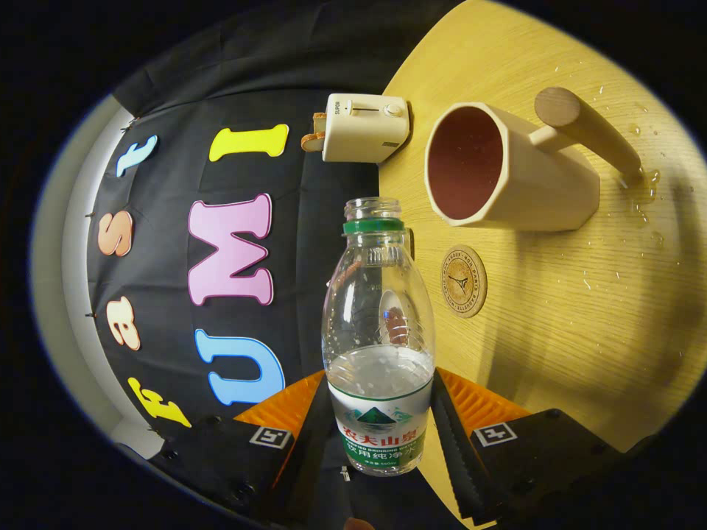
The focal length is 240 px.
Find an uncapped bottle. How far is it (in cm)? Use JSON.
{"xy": [378, 331], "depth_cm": 10.4}
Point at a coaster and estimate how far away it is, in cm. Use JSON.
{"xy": [464, 281], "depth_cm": 27.7}
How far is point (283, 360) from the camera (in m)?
0.629
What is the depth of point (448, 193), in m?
0.145
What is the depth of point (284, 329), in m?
0.631
